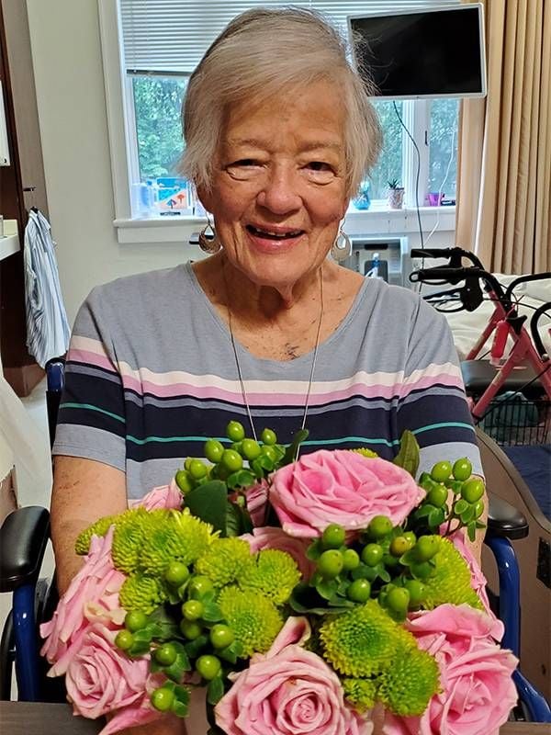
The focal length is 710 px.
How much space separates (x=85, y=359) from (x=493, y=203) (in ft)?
10.3

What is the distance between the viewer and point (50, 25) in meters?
3.57

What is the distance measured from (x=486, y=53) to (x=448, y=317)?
1.54 m

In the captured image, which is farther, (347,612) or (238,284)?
(238,284)

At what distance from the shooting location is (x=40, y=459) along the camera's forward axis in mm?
1880

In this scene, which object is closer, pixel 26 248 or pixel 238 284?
pixel 238 284

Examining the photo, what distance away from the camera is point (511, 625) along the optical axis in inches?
40.9

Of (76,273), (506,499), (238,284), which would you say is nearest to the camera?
(238,284)

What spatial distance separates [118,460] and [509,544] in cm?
57

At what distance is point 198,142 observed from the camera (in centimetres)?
103

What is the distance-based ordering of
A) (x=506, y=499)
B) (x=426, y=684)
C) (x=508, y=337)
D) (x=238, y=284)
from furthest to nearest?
1. (x=508, y=337)
2. (x=506, y=499)
3. (x=238, y=284)
4. (x=426, y=684)

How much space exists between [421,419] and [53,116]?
3.28 metres

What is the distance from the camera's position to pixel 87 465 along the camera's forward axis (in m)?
0.98

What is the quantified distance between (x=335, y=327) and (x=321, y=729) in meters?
0.78

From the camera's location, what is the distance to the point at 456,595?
17.3 inches

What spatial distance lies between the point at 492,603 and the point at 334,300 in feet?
1.77

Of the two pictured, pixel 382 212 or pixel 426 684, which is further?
pixel 382 212

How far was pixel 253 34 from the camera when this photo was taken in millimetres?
1006

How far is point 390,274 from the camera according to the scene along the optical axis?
12.5 ft

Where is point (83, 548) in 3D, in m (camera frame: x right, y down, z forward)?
(-0.14, 0.13, 0.52)

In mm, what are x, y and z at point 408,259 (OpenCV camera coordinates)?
(717, -583, 3848)

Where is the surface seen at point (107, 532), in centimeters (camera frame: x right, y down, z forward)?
(-11, 11, 48)

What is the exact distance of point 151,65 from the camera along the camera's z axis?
3.73 m
